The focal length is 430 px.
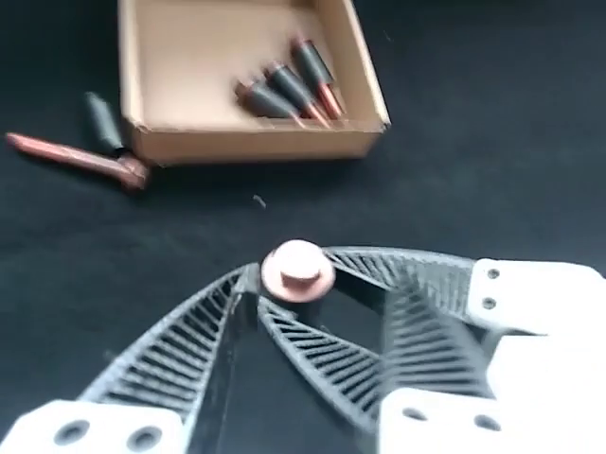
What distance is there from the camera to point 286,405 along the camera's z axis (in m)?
0.232

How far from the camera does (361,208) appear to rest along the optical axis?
293mm

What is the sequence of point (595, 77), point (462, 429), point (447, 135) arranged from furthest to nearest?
point (595, 77)
point (447, 135)
point (462, 429)

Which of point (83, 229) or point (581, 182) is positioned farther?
point (581, 182)

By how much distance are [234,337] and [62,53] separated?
25.2 centimetres

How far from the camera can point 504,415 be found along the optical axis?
79 mm

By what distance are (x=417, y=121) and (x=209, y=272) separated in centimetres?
20.3

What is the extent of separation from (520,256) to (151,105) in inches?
10.83

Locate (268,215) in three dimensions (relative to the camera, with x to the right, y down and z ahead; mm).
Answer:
(-17, -4, 271)

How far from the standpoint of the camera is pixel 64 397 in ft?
0.674

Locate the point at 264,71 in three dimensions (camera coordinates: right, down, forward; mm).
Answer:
(-21, -104, 297)

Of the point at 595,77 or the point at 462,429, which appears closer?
the point at 462,429

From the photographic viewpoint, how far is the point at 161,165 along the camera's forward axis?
0.262m

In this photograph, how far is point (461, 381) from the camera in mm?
88

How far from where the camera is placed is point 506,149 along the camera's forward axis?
1.162ft

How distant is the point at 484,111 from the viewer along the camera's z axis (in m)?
0.365

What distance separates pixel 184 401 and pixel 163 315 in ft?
0.520

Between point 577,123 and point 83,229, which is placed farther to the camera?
point 577,123

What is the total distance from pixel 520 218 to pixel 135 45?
29.9 centimetres

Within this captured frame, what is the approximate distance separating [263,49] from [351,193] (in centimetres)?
12.0

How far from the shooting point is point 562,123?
0.388 metres

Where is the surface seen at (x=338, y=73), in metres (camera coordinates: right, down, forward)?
(0.032, -0.108, 0.314)

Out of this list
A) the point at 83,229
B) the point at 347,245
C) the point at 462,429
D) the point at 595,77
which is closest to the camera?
the point at 462,429
